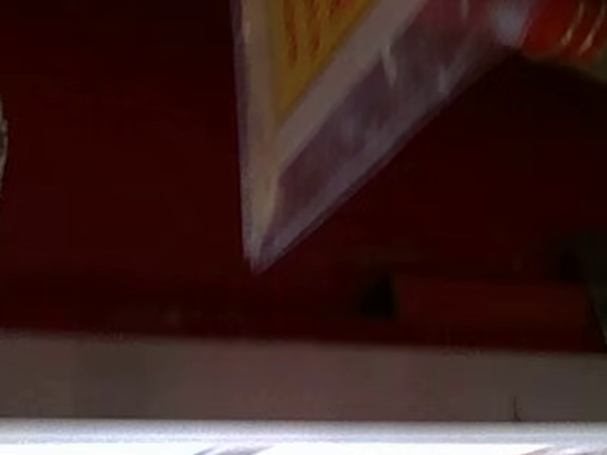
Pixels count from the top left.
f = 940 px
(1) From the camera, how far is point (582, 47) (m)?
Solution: About 0.231 metres
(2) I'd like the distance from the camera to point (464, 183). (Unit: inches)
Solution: About 12.1 inches
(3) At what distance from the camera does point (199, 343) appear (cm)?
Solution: About 21.8 centimetres
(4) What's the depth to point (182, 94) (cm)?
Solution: About 27.4 centimetres
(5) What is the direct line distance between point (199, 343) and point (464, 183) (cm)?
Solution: About 12.3 centimetres
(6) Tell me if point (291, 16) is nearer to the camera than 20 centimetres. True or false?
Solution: True
